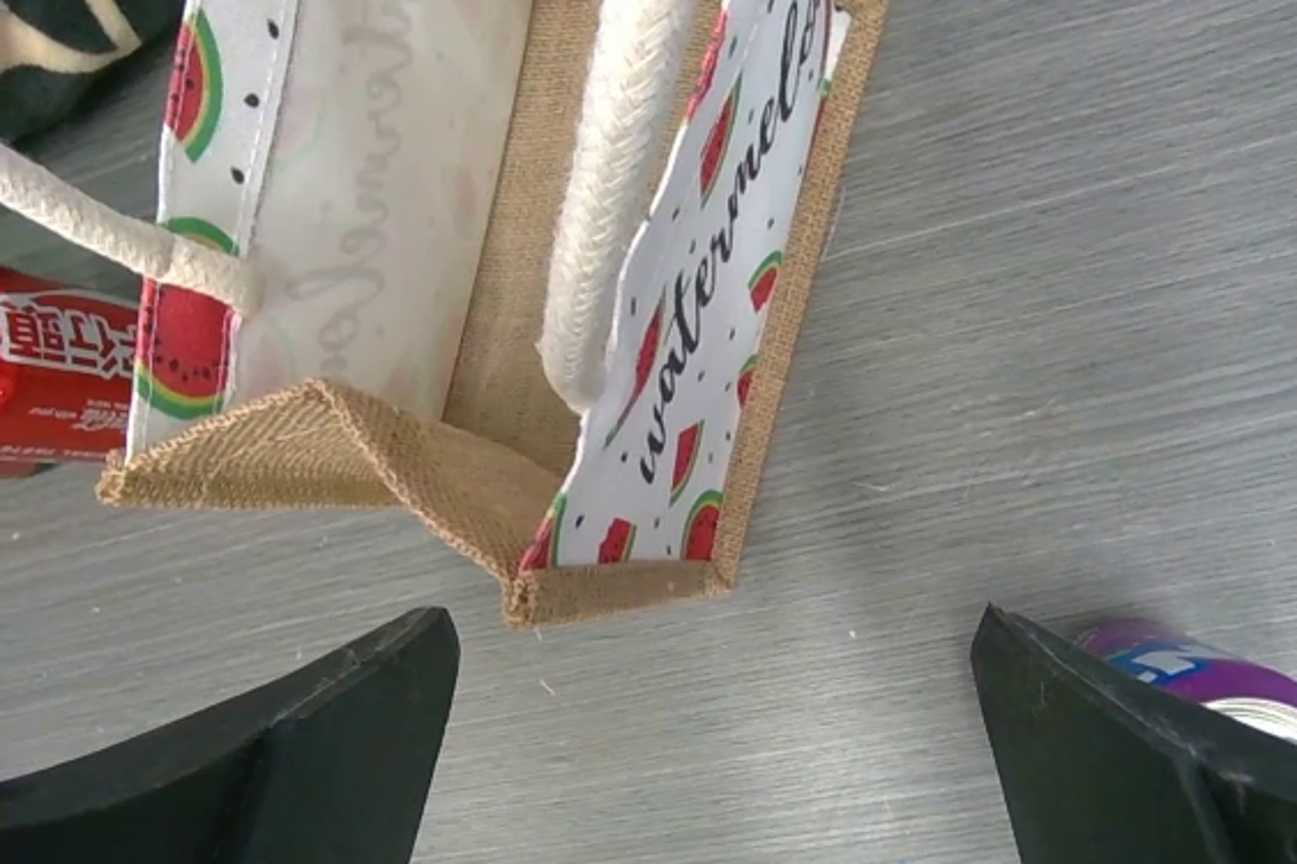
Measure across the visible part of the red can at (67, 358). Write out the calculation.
True size ≈ 5.9 cm
Opposite edges: (67, 289), (67, 459)
Apparent size = 459 − 289 = 170 px
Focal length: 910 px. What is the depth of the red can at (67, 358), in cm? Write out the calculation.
Depth = focal length × true size / apparent size = 910 × 5.9 / 170 = 31.6 cm
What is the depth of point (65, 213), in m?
0.177
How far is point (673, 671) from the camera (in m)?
0.339
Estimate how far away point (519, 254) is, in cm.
34.9
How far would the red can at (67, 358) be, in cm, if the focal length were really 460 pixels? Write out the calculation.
Depth = focal length × true size / apparent size = 460 × 5.9 / 170 = 16.0 cm
